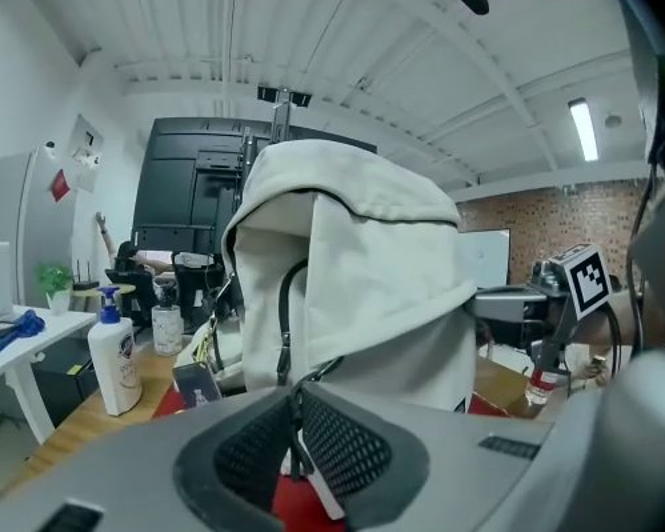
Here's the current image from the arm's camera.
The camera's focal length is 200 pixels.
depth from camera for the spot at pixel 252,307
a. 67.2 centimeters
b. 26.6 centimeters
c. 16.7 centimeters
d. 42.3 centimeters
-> c. 16.7 centimeters
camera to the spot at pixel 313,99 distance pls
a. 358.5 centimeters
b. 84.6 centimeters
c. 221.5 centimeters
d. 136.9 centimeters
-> c. 221.5 centimeters
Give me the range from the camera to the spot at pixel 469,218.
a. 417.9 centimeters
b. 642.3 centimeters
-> a. 417.9 centimeters
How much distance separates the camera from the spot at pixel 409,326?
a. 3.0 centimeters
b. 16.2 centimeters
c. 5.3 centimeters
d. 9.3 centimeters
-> b. 16.2 centimeters
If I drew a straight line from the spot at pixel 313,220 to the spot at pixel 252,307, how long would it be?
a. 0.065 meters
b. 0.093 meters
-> b. 0.093 meters
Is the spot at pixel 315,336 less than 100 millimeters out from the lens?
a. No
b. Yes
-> a. No
